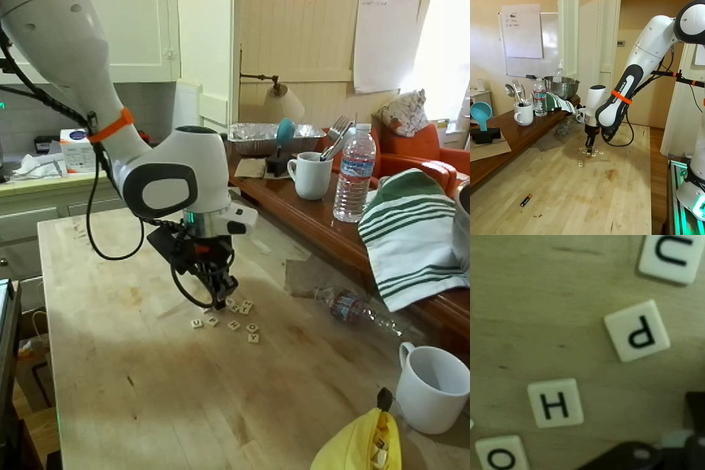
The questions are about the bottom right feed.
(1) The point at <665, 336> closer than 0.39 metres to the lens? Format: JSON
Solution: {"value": true}
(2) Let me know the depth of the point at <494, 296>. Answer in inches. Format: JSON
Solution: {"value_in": 6.6}
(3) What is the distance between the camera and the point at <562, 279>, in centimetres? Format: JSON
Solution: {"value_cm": 16.2}
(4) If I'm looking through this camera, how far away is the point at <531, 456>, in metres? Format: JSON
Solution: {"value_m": 0.192}
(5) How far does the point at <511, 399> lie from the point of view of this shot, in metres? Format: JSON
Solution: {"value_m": 0.183}
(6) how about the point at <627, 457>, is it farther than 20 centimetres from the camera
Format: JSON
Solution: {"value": false}
